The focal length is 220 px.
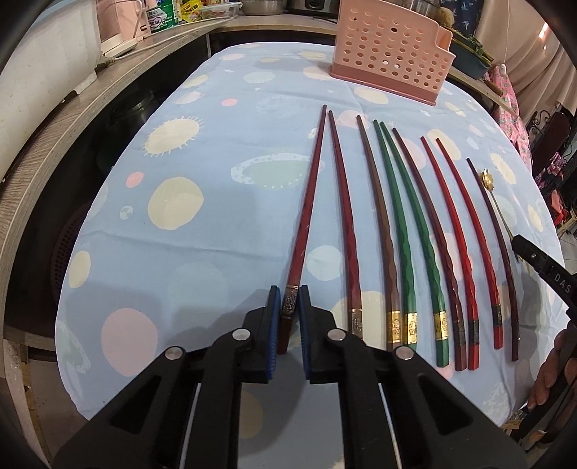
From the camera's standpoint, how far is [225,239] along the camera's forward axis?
14.1cm

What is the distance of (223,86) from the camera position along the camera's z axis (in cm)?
24.2

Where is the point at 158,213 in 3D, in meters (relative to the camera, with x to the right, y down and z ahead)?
(-0.099, -0.016, 0.148)

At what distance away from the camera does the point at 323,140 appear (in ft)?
0.622

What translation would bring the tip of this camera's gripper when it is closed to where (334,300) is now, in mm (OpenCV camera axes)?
(27, 5, -5)

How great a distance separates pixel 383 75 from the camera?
0.805ft

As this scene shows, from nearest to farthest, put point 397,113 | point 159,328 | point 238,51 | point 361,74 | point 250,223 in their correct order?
point 159,328
point 250,223
point 397,113
point 361,74
point 238,51

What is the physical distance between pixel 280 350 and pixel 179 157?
6.90 inches

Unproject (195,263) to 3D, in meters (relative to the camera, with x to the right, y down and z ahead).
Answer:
(-0.060, 0.019, 0.132)

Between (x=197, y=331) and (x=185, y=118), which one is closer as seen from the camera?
(x=197, y=331)

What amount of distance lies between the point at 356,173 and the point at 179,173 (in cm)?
14.7

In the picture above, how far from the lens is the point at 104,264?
12.5 cm

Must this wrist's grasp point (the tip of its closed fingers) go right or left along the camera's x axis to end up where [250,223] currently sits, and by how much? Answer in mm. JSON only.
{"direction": "left", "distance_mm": 25}

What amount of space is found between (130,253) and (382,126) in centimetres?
26.7

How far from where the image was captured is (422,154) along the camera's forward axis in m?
0.192

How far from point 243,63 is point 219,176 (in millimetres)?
275

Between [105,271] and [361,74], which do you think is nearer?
[105,271]

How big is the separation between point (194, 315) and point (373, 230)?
13.0 centimetres

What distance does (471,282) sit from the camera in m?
0.128

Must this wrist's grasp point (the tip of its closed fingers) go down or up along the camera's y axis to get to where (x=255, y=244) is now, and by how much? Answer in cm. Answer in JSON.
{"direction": "up", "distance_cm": 2.8}

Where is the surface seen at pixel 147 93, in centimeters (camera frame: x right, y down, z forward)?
(-32.8, -32.5, 35.8)

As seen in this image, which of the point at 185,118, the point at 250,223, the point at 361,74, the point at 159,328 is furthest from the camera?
the point at 361,74

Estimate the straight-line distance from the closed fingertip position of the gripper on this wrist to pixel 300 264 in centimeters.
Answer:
1.8

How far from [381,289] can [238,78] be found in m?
0.314

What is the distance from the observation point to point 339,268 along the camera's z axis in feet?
0.443

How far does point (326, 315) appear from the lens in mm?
93

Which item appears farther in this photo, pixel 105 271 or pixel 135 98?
pixel 135 98
